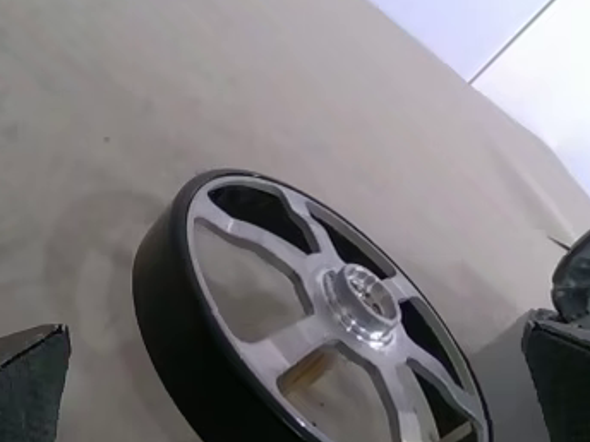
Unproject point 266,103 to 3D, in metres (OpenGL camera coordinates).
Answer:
(-0.012, 0.048, -0.285)

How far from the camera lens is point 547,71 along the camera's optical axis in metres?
0.863

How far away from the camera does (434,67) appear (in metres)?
0.735

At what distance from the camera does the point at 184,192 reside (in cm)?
14.4

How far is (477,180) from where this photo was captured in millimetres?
474

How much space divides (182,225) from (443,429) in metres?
0.075

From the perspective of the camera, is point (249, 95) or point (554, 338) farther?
point (249, 95)

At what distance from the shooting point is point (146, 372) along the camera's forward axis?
0.129m

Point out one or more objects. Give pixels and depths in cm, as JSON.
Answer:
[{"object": "rotor", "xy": [311, 353], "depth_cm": 12.5}]

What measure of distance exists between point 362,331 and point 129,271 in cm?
5.3

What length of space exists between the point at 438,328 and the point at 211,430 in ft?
0.219

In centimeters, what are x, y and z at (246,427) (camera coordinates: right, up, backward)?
(-0.8, -3.6, -11.5)

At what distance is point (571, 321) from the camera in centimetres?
24.2

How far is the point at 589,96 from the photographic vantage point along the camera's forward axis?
89.8 centimetres

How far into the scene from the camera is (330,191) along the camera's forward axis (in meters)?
0.266

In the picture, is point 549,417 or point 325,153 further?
point 325,153

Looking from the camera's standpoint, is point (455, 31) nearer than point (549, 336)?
No

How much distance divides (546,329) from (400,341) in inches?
1.78
